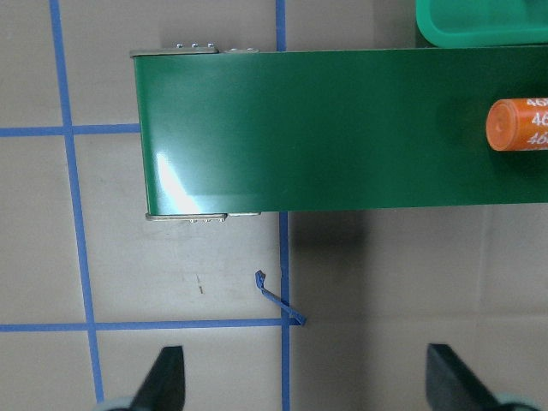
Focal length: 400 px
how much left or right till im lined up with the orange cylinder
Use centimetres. 18.8 centimetres right to line up with the orange cylinder.
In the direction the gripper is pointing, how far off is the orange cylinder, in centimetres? Around 18.0 centimetres to go.
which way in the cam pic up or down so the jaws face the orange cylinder In the picture, up.
